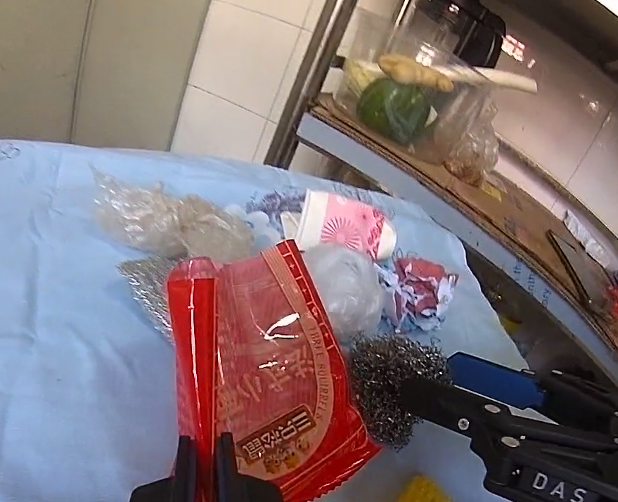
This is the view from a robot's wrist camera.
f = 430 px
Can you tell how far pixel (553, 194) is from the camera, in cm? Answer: Depth: 83 cm.
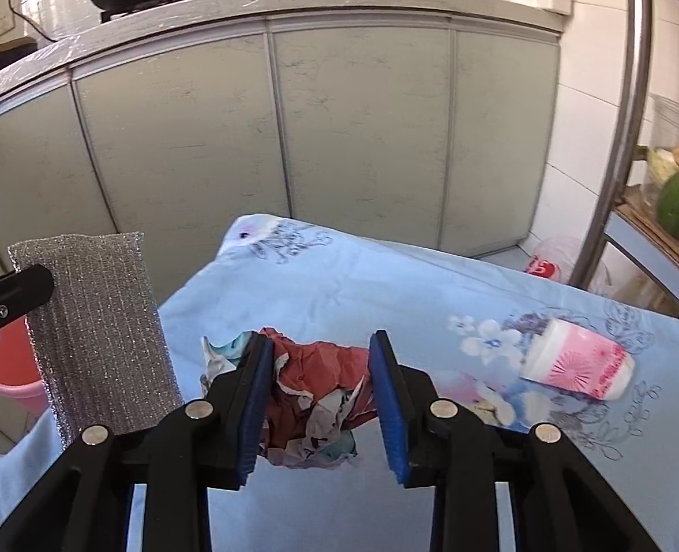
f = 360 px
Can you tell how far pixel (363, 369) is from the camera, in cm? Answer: Depth: 12 cm.
